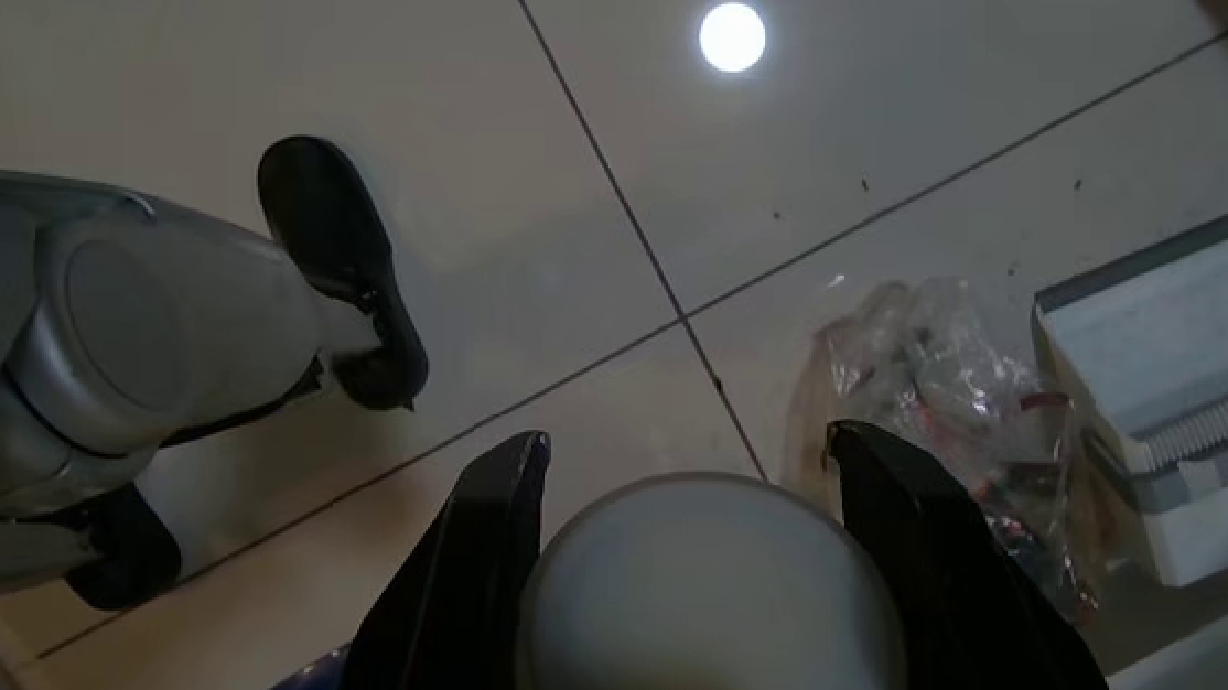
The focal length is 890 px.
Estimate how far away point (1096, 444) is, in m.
0.53
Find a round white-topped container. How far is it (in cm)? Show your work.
Position in the image: (708, 651)
Edges: (516, 654), (905, 654)
Apparent size = 905 − 516 = 389 px
True size ≈ 3.6 cm
Depth = focal length × true size ÷ apparent size = 890 × 3.6 ÷ 389 = 8.2 cm
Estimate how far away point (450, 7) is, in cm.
56.9
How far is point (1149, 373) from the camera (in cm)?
56.4
